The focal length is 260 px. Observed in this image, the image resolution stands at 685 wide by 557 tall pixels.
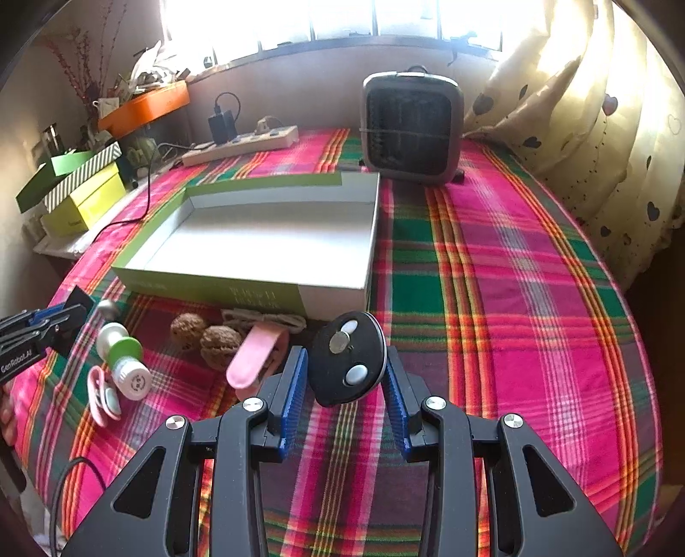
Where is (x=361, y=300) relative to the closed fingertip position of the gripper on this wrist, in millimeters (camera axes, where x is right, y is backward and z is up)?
(11, -18, 29)

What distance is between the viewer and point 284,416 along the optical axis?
73mm

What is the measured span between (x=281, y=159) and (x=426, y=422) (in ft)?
1.376

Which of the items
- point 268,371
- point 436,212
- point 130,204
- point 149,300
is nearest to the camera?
point 268,371

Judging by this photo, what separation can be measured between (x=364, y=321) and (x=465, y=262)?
12.8 centimetres

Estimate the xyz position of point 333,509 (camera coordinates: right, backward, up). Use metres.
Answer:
(-0.003, -0.096, -0.109)

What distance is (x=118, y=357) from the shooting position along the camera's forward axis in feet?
0.429

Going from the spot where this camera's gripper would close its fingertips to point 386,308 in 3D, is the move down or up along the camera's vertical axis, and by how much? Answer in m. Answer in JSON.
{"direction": "up", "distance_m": 0.023}

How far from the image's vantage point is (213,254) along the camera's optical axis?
230mm

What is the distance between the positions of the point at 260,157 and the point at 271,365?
38.9 cm

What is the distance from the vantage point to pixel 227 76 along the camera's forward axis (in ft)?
1.513

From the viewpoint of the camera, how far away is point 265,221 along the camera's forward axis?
0.256 meters

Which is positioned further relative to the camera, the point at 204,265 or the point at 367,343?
the point at 204,265

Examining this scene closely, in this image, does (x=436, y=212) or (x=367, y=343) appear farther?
(x=436, y=212)

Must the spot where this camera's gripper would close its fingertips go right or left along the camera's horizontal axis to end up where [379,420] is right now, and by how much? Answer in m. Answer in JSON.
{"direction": "right", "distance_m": 0.020}

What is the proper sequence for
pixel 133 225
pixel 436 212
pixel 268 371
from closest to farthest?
pixel 268 371
pixel 436 212
pixel 133 225

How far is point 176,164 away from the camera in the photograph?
50.3 centimetres

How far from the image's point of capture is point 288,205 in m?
0.269

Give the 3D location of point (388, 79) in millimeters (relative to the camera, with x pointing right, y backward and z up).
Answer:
(51, -212, 221)

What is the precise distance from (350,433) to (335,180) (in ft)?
0.720

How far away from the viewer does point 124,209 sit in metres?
0.366

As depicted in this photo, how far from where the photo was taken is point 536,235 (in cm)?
21.7

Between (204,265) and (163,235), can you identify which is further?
(163,235)

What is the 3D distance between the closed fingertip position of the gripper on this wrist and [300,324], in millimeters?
43

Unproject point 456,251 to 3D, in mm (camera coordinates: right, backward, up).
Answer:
(99, -207, 30)

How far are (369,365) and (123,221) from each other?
45.9cm

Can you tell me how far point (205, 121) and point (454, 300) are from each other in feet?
2.475
